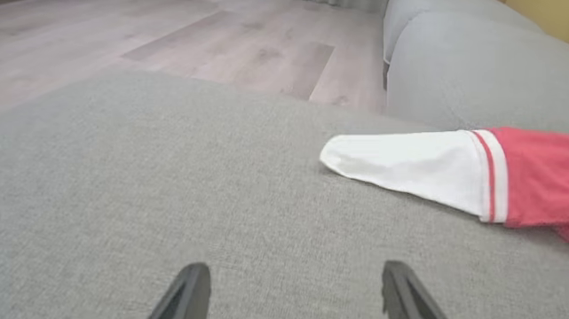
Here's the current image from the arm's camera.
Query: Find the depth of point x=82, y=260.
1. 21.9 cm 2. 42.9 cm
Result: 1. 21.9 cm
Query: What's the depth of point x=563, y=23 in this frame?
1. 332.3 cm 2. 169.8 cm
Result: 2. 169.8 cm
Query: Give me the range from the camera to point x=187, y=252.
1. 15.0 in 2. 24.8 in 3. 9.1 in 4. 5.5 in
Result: 3. 9.1 in
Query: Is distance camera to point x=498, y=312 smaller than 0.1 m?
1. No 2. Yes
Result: 1. No
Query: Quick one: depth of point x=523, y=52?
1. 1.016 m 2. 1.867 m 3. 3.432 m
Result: 1. 1.016 m
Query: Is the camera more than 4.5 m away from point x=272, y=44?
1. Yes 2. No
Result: 2. No
